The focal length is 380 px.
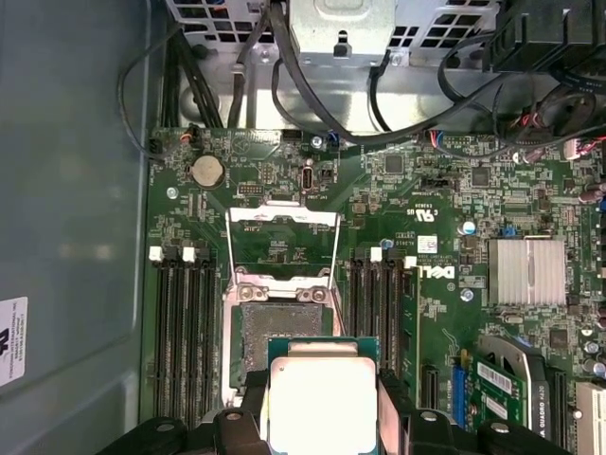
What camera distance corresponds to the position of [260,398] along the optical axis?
124 mm

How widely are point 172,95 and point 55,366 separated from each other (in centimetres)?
18.8

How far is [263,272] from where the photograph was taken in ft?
0.80

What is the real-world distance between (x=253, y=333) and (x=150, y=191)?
0.377ft

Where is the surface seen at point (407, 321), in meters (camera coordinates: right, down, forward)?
(0.065, 0.055, 0.228)

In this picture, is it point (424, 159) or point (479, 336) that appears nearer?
point (479, 336)

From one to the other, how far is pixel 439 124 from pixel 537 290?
4.98 inches

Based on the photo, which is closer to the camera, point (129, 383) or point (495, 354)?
point (495, 354)

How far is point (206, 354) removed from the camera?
0.24m

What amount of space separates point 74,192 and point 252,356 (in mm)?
140

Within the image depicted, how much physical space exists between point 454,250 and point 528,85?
0.393 ft

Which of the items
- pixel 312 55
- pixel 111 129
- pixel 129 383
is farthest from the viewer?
pixel 129 383

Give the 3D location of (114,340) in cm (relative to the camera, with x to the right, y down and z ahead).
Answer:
(-10.5, 6.2, 21.0)

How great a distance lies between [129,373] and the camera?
230 mm

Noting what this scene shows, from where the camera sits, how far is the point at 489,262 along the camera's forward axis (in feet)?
0.81

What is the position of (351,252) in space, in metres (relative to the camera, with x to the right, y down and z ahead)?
(0.033, 0.014, 0.246)

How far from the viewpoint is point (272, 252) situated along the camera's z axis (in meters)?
0.25

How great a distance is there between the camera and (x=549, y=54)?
0.19 metres

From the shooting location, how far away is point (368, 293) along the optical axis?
0.24m

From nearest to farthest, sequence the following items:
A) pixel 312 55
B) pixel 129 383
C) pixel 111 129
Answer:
pixel 312 55, pixel 111 129, pixel 129 383

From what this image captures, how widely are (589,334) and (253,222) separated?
9.16 inches

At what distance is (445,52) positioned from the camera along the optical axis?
0.869 ft

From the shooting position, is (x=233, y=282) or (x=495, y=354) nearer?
(x=495, y=354)
